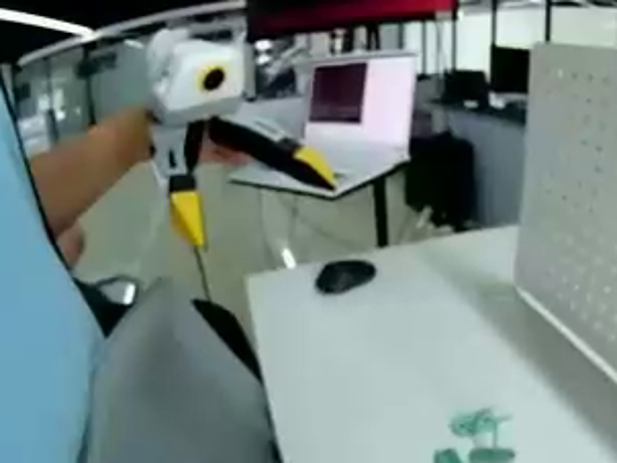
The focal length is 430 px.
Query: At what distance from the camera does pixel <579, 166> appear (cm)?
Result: ~42.2 centimeters
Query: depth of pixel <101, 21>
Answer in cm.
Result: ~451.5 centimeters
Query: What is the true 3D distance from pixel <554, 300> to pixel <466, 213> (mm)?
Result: ~2295 millimeters
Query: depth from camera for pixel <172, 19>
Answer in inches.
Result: ~190.0 inches
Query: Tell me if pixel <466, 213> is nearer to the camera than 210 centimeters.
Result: no
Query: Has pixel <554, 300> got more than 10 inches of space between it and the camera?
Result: yes
